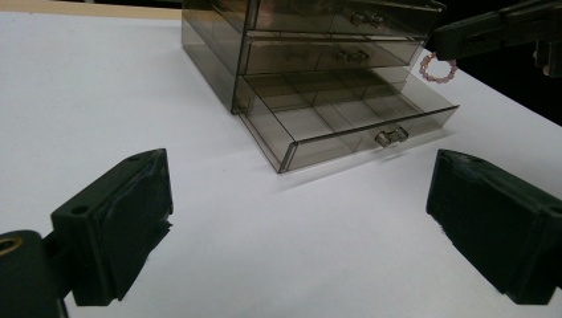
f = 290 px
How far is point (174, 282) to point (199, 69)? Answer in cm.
It comes to 21.0 centimetres.
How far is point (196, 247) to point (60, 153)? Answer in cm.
It comes to 10.5 centimetres.
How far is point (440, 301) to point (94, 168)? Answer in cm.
It comes to 22.0 centimetres.
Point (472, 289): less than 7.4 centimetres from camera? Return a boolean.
False
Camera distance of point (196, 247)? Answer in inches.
The camera is 6.1 inches from point (196, 247).
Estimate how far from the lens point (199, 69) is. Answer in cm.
Point (199, 69) sits about 28.4 centimetres away.
